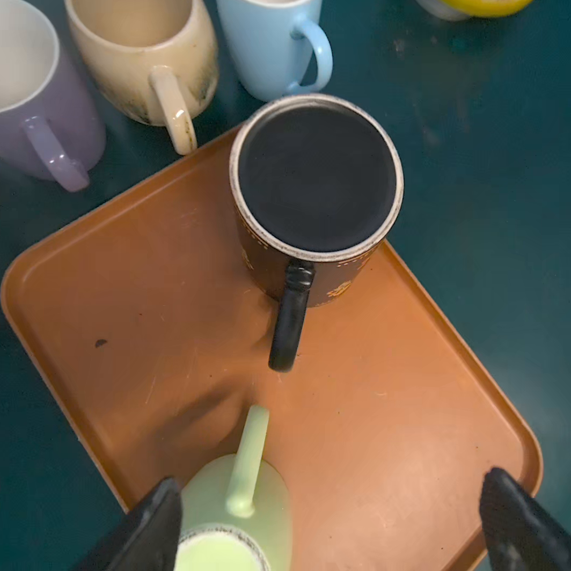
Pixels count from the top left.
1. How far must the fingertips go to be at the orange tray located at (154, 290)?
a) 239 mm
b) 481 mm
a
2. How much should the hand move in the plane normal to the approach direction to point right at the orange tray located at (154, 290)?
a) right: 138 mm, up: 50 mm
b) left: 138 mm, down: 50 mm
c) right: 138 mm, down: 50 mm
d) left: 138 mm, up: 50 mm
b
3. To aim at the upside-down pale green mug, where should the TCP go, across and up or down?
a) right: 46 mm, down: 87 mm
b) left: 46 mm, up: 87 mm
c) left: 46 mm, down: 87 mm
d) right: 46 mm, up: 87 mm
c
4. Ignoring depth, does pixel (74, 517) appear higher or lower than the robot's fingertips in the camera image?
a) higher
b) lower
b
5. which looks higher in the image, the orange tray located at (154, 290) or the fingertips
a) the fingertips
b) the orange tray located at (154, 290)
b
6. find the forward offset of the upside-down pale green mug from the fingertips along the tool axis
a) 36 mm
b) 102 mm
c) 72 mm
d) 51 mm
d
